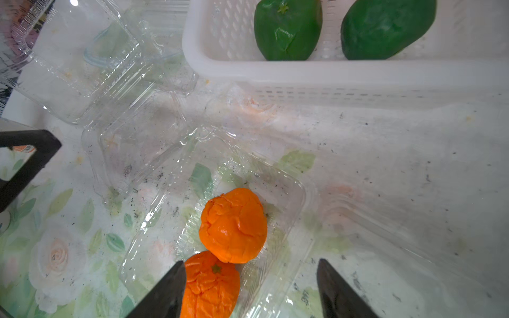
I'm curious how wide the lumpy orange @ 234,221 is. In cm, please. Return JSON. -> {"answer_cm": 6.4}
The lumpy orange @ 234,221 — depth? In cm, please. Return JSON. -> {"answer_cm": 16.2}
